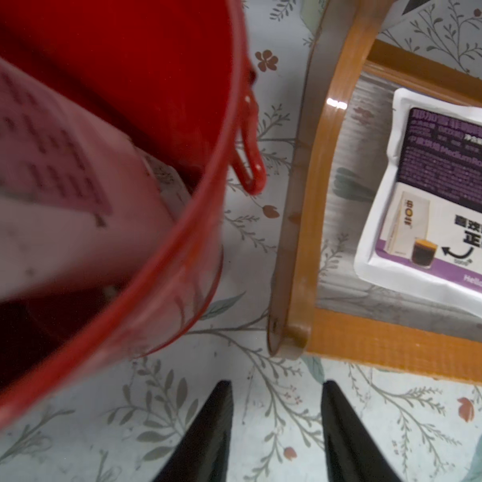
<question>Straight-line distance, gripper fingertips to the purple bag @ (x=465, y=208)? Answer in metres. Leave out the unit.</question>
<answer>0.129</answer>
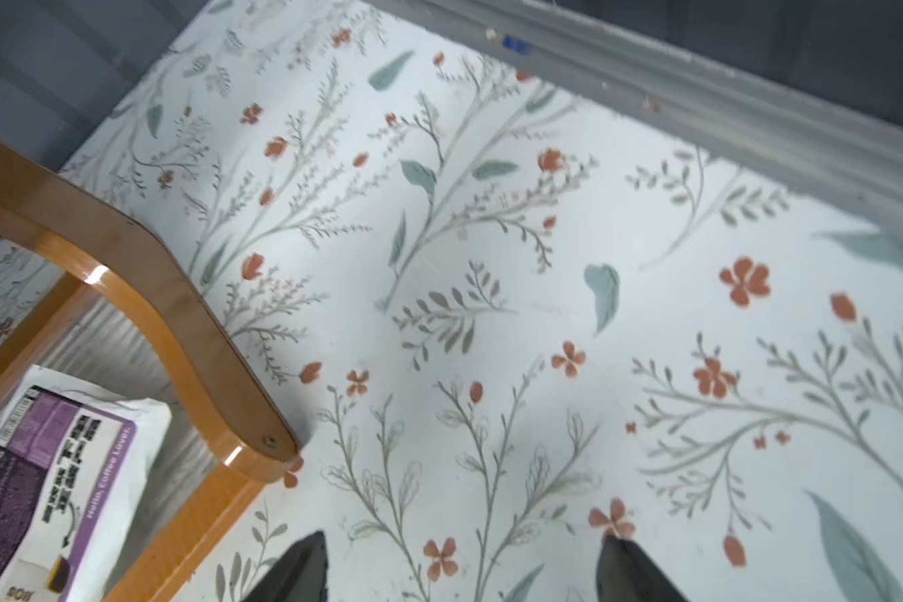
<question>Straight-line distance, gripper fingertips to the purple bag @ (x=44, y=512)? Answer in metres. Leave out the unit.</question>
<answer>0.210</answer>
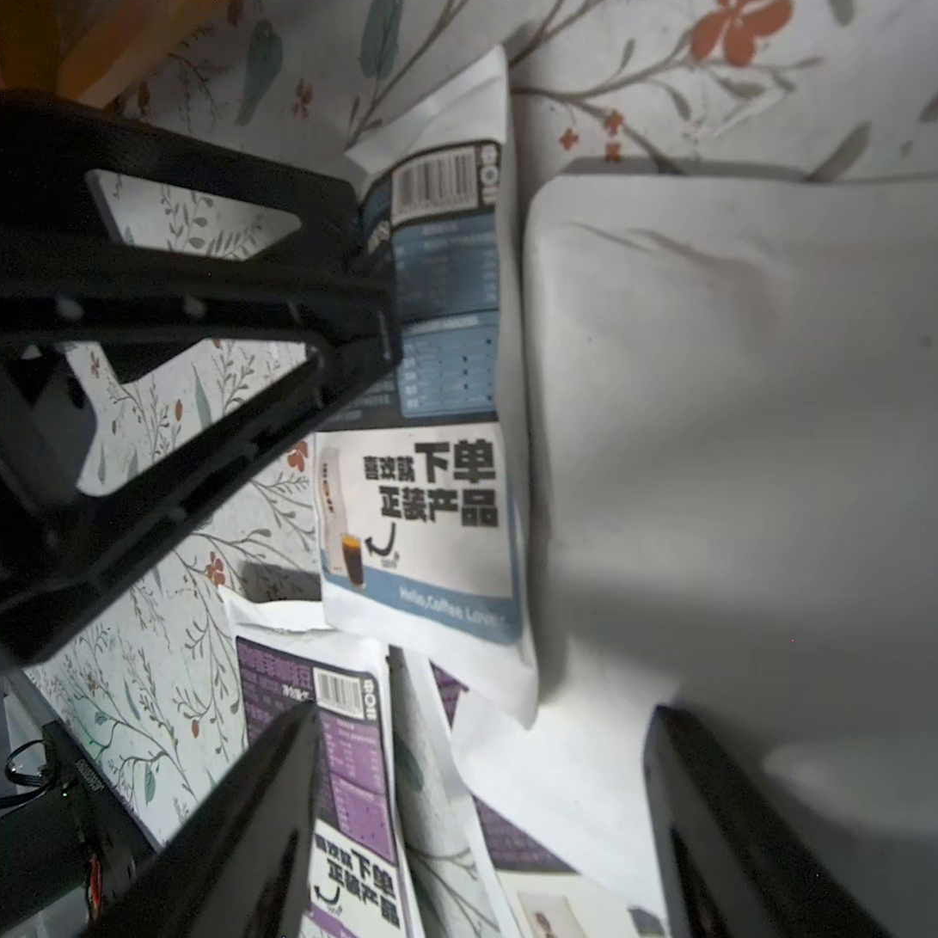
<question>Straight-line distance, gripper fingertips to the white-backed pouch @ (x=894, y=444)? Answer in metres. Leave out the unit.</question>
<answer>0.076</answer>
